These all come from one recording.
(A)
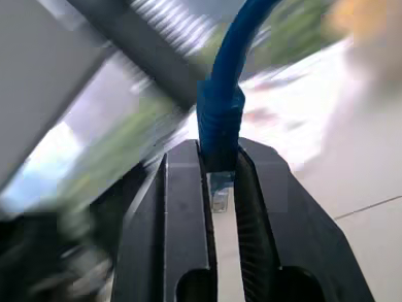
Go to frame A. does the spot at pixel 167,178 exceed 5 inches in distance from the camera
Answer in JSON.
{"estimate": false}
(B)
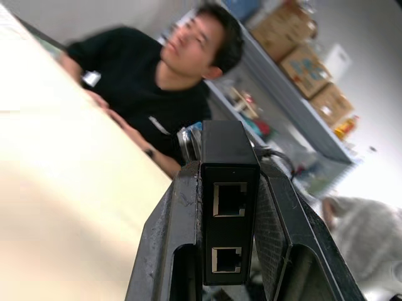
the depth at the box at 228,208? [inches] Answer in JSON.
{"estimate_in": 3.3}
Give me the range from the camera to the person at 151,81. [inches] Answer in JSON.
{"estimate_in": 33.9}
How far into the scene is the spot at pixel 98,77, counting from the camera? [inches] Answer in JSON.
{"estimate_in": 34.8}
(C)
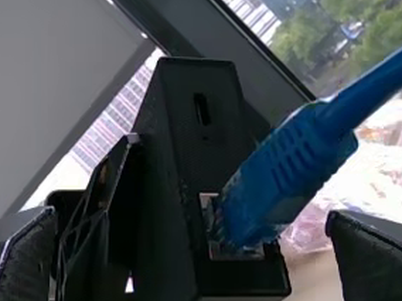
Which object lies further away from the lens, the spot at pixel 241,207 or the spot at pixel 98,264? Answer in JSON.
{"estimate": "spot at pixel 98,264"}
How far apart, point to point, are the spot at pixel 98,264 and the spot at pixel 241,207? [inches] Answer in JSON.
{"estimate_in": 2.5}
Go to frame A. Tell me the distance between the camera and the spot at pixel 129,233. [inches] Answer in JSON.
{"estimate_in": 2.8}
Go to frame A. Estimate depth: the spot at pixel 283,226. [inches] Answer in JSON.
{"estimate_in": 2.6}
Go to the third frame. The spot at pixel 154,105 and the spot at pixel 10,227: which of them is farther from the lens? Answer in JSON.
{"estimate": "spot at pixel 154,105"}
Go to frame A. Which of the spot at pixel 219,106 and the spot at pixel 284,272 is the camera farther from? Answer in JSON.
{"estimate": "spot at pixel 219,106"}
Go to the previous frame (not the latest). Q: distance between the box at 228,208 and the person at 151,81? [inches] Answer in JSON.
{"estimate_in": 33.1}
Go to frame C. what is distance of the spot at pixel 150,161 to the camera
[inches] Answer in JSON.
{"estimate_in": 5.6}
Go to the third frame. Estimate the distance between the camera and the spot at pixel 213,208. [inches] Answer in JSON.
{"estimate_in": 4.5}
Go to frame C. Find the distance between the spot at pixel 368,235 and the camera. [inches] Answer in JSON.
{"estimate_in": 3.4}
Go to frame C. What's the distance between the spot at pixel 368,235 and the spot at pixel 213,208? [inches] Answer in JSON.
{"estimate_in": 1.4}
